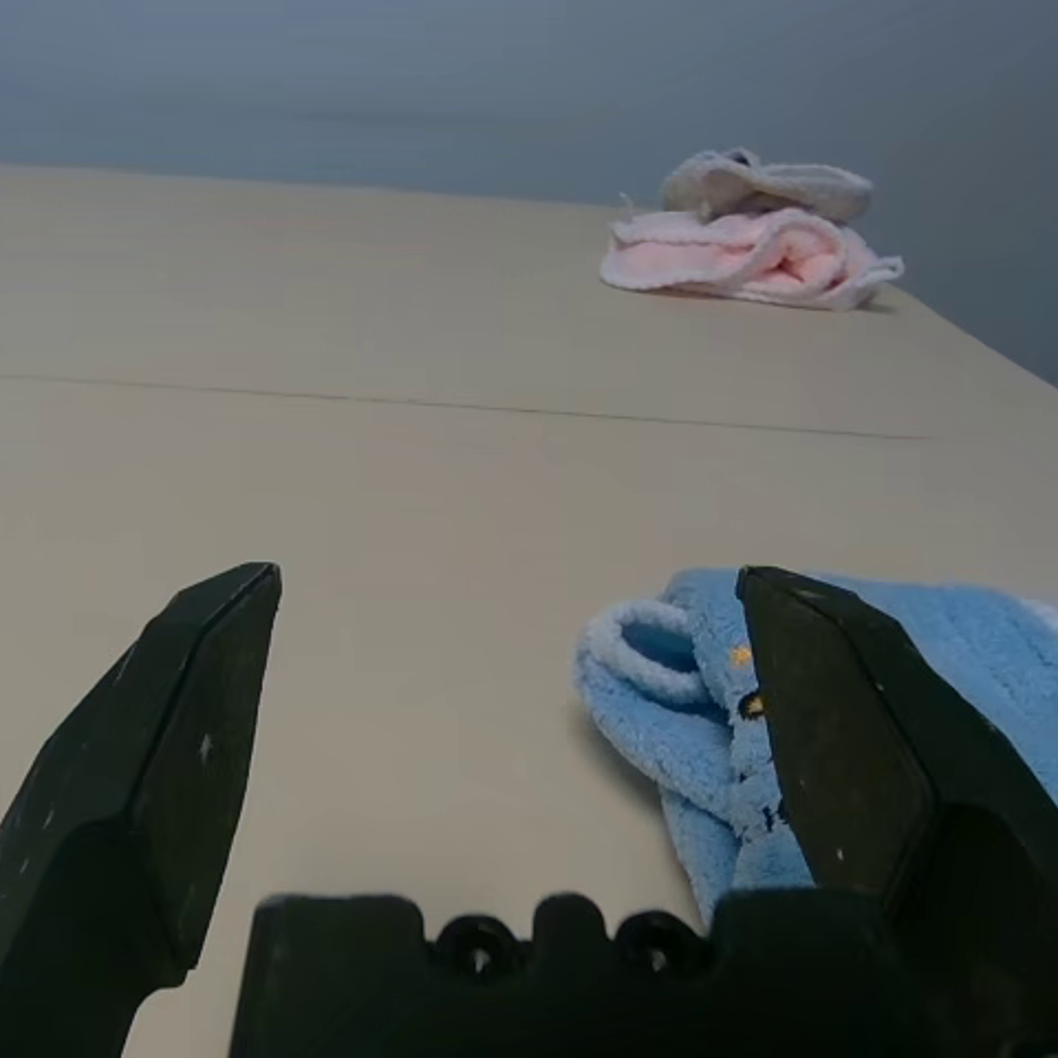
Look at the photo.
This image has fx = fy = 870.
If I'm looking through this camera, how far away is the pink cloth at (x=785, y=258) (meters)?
0.650 meters

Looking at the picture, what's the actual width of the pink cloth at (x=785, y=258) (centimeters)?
6.2 centimeters

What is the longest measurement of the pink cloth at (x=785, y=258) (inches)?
8.3 inches

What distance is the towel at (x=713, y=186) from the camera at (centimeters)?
66.9 centimeters

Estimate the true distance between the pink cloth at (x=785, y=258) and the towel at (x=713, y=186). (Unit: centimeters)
8.1 centimeters

